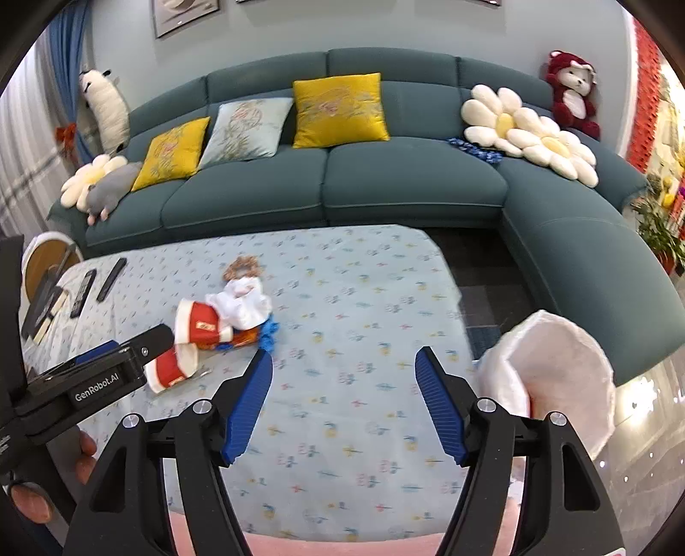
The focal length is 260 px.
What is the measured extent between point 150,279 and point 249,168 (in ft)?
2.181

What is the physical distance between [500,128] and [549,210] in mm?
693

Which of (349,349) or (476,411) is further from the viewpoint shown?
(349,349)

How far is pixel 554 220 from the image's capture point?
620mm

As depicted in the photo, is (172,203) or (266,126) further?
(266,126)

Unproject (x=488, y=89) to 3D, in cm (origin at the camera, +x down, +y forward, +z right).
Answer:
(-106.5, 96.4, 77.6)

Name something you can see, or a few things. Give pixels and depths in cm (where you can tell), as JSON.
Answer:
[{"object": "orange wrapper", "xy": [246, 338], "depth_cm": 36.9}, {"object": "pale blue flowered cloth", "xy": [364, 300], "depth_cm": 42.2}, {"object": "teal corner sofa", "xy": [407, 188], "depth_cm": 84.4}, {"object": "brown crumpled scrap", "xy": [242, 267], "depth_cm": 48.6}, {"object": "pink rug", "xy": [343, 548]}, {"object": "white bin bag", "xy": [552, 377], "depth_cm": 37.0}]

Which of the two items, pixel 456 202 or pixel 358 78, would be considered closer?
pixel 456 202

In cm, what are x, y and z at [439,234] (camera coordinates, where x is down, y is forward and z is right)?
(-25.7, 120.8, 46.2)

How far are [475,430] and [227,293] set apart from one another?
0.421 m

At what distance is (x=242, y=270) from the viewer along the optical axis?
0.483 m

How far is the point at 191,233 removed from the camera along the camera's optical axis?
0.942 metres

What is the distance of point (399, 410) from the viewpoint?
29.8 centimetres

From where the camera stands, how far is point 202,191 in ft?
3.012

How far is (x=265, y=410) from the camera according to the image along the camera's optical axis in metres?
0.308

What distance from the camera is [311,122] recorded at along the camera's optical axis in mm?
1034

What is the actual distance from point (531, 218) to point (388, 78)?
39.79 inches

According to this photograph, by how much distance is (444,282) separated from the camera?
43.4cm
